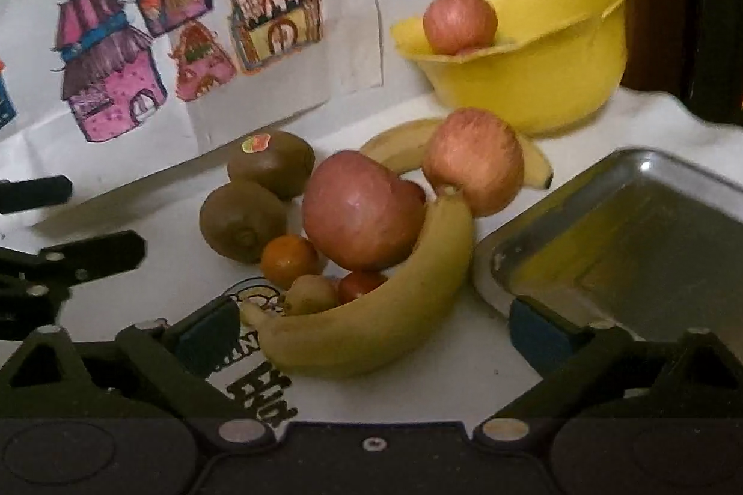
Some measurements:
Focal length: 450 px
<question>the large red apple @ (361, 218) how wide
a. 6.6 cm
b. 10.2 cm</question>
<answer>a. 6.6 cm</answer>
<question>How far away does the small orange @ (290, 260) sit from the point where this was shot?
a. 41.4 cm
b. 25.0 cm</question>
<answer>b. 25.0 cm</answer>
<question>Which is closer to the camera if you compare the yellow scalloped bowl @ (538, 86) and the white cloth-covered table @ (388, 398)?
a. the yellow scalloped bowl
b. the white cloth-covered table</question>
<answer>b. the white cloth-covered table</answer>
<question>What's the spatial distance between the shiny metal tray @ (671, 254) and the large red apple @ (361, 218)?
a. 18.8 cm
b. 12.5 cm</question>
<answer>a. 18.8 cm</answer>
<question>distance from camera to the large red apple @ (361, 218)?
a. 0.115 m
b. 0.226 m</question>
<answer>b. 0.226 m</answer>
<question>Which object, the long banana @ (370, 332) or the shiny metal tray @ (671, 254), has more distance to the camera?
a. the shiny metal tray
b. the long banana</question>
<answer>a. the shiny metal tray</answer>
